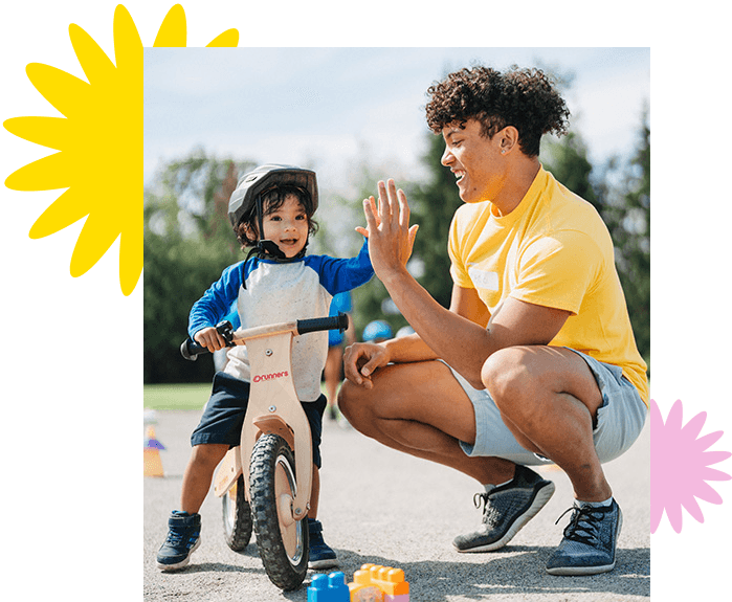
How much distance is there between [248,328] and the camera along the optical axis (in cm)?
273

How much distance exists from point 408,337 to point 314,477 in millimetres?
664

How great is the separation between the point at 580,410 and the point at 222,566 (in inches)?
54.2

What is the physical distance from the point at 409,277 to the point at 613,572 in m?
1.18

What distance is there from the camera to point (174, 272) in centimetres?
320

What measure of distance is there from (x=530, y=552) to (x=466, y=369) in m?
0.82

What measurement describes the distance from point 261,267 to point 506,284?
0.90 meters

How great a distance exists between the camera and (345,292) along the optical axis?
2.97m

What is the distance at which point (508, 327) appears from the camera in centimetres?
259

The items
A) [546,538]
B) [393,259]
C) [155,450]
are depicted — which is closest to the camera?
[393,259]

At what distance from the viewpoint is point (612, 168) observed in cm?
427

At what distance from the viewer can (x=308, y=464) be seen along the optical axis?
258 centimetres

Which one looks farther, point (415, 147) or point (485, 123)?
point (415, 147)

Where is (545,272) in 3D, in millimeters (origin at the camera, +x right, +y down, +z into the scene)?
(591, -93, 2584)

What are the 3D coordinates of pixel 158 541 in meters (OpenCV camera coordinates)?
(-0.82, 0.95, 3.11)

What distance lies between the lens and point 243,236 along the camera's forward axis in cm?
299

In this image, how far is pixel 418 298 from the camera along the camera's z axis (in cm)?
252

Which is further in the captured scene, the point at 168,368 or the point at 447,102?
the point at 168,368

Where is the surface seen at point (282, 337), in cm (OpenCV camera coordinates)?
(-28, 12, 262)

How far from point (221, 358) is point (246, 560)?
47.2 inches

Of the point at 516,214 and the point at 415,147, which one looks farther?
the point at 415,147

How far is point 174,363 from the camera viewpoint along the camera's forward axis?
3598 mm

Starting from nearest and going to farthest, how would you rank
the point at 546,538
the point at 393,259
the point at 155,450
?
the point at 393,259, the point at 546,538, the point at 155,450
